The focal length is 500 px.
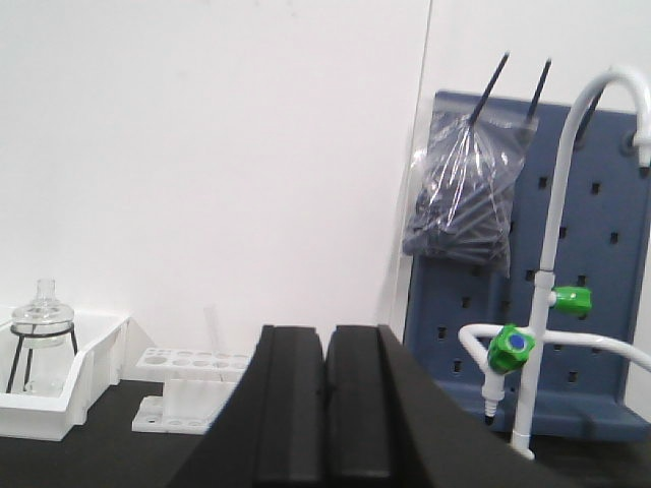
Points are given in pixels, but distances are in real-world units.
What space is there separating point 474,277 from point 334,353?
81.4 centimetres

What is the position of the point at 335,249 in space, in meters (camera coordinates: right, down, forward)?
(0.015, 0.039, 0.893)

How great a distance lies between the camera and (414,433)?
0.075 meters

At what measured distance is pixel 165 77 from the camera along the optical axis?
849mm

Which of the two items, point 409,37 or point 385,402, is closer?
point 385,402

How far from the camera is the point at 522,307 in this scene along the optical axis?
0.888 meters

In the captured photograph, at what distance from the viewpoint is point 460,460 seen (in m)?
0.069

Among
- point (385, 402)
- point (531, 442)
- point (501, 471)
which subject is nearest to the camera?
point (501, 471)

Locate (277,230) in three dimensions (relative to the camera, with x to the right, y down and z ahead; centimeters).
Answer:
(-8.7, 0.5, 88.4)

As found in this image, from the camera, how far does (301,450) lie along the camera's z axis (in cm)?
7.5

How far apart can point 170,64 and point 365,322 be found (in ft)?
1.844

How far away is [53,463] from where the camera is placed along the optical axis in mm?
619

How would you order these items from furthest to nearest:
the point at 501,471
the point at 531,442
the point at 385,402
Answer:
the point at 531,442 > the point at 385,402 > the point at 501,471

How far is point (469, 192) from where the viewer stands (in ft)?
2.651

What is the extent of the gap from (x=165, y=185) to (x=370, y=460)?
2.767ft

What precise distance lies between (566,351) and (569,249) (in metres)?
0.182

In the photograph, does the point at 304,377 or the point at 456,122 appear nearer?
the point at 304,377

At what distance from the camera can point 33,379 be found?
71.1 cm

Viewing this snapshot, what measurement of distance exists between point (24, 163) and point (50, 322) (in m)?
0.301

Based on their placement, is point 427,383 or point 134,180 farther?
point 134,180

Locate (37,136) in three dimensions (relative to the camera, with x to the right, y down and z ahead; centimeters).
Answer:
(-48.0, -15.1, 84.4)

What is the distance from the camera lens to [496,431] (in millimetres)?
816

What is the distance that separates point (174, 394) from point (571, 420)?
63.0cm
